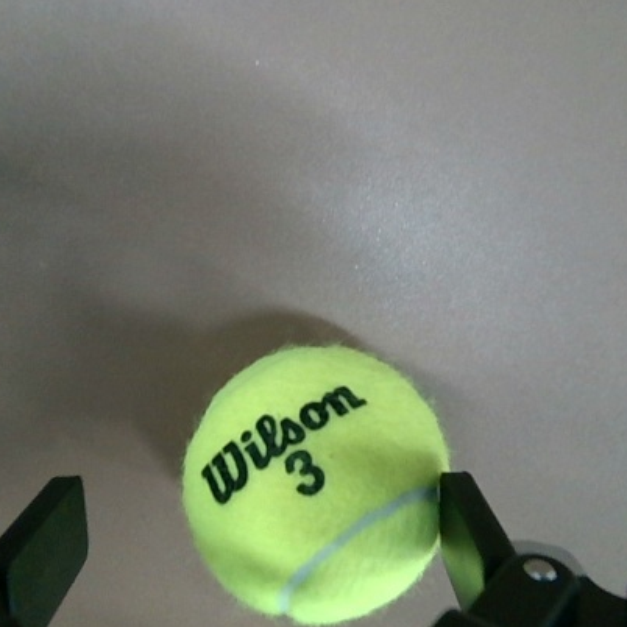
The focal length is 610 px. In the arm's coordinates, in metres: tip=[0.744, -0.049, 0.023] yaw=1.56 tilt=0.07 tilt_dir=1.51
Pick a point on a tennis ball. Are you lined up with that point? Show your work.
Tennis ball: pixel (318, 454)
Spot straight below the gripper: (263, 493)
Gap right in the picture ≈ 0.012 m
Gap up in the picture ≈ 0.023 m
Picture right, in the arm's axes = (cos(yaw), sin(yaw)) = (cos(1.56), sin(1.56)) = (0.011, 1.000)
Picture up, in the arm's axes = (-sin(yaw), cos(yaw)) = (-1.000, 0.011)
Move = gap right × picture right + gap up × picture up = 0.012 × (0.011, 1.000) + 0.023 × (-1.000, 0.011) = (-0.023, 0.012) m
Target = tip + move = (0.744, -0.049) + (-0.023, 0.012) = (0.721, -0.037) m
Distance to move = √((-0.023)² + 0.012²) = 0.026 m
Lined up (within 0.02 m)? 0.026 ≥ 0.02, so no
